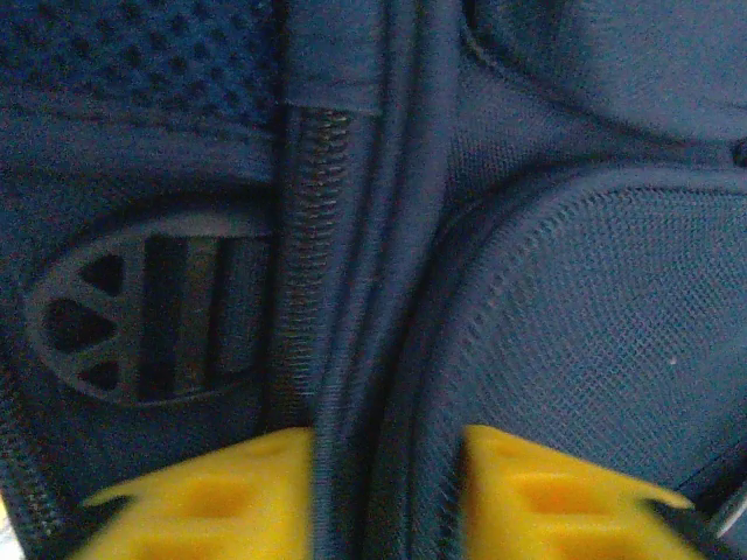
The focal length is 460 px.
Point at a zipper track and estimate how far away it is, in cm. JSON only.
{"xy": [312, 207], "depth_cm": 7.5}
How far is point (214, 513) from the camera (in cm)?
6.7
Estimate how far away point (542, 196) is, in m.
0.09
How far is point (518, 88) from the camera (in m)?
0.09
